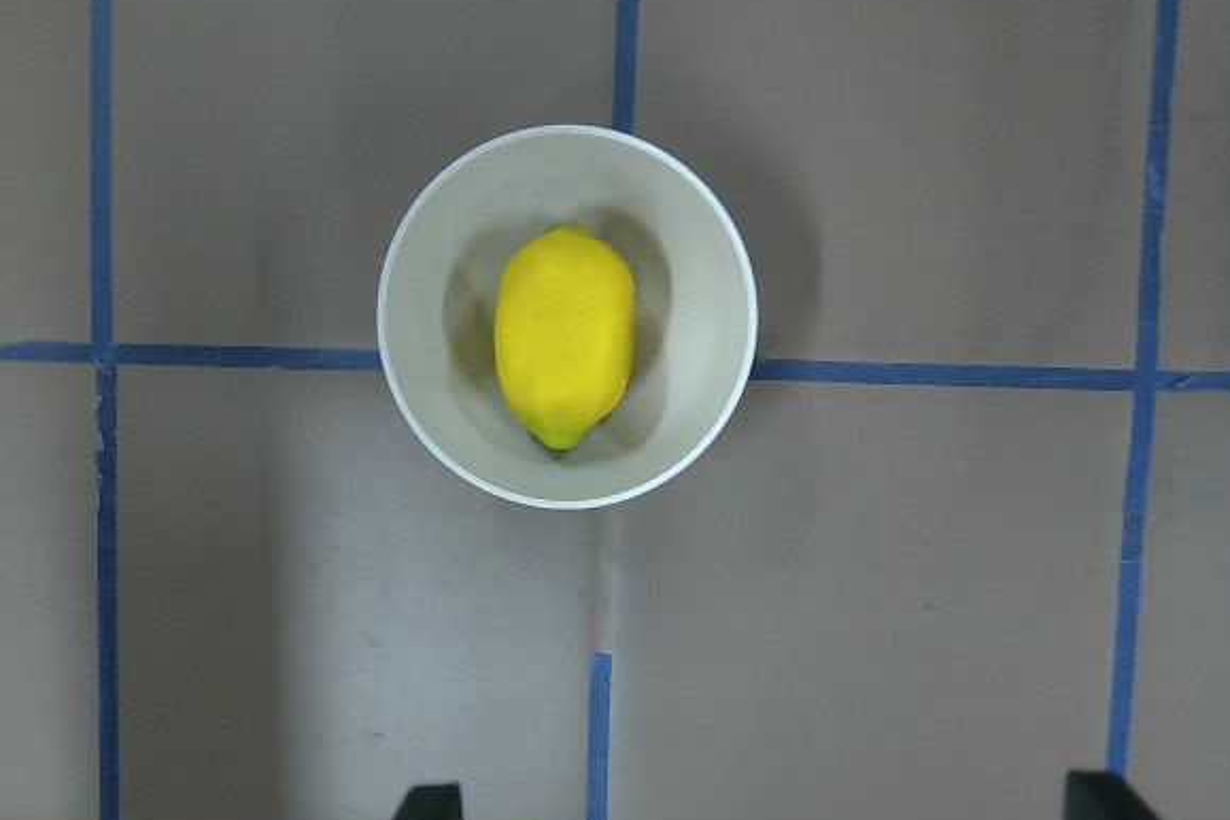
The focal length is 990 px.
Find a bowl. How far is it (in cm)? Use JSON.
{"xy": [536, 179], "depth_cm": 41.2}
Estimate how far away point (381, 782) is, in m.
0.475
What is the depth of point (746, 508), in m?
0.464
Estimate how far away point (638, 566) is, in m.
0.467
